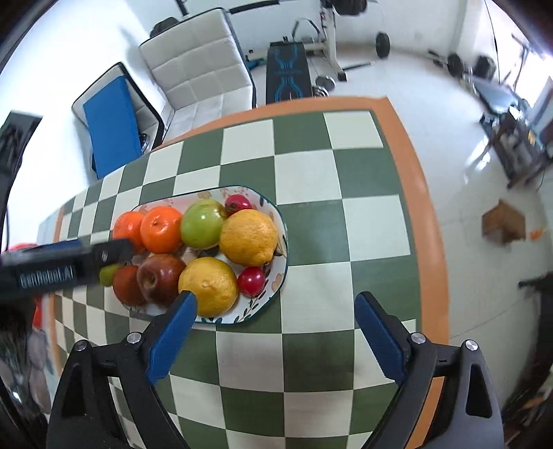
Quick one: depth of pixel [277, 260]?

~22.1 cm

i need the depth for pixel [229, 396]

~20.6 cm

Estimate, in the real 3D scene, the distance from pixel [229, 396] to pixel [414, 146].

~139.7 cm

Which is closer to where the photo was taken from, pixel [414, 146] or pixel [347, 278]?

Pixel [347, 278]

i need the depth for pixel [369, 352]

~19.4 cm

